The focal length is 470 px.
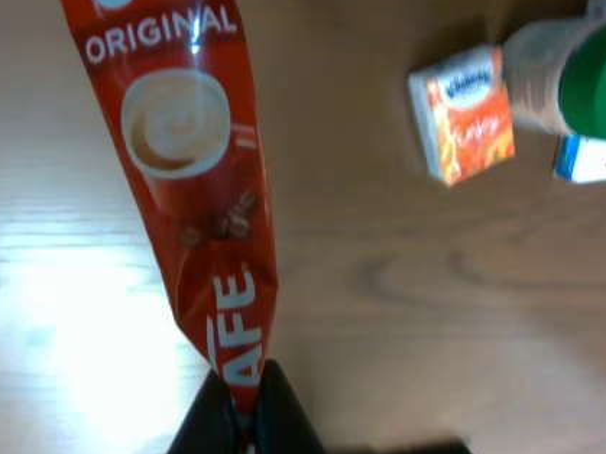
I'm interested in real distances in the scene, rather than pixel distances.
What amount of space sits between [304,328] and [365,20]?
0.21m

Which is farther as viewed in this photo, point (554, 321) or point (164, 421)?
point (554, 321)

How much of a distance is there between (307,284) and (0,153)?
0.22m

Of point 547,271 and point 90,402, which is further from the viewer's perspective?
point 547,271

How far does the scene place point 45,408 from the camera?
30.8cm

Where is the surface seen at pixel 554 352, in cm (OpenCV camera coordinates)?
(22.4, 11.3, 45.5)

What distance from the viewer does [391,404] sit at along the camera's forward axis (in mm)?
413

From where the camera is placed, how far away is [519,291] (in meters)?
0.41

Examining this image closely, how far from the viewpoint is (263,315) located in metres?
0.08

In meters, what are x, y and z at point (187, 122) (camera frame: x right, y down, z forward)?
(-0.018, -0.016, 0.070)

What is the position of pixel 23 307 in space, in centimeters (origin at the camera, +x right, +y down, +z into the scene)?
(-17.9, 5.2, 27.9)

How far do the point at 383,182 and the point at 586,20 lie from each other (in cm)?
14.2

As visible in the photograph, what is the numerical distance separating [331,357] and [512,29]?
0.26 metres

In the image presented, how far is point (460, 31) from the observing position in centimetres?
31.6

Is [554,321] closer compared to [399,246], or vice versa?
[399,246]

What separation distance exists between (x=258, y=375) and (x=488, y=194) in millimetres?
327

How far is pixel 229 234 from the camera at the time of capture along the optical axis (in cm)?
7.4

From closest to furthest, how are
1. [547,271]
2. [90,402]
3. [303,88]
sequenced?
[303,88], [90,402], [547,271]

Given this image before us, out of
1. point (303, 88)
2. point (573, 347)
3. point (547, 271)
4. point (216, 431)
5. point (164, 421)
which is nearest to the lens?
point (216, 431)

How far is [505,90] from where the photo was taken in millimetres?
303

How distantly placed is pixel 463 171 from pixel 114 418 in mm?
298

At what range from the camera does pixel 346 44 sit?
0.29 meters

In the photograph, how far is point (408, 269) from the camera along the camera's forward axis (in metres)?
0.37
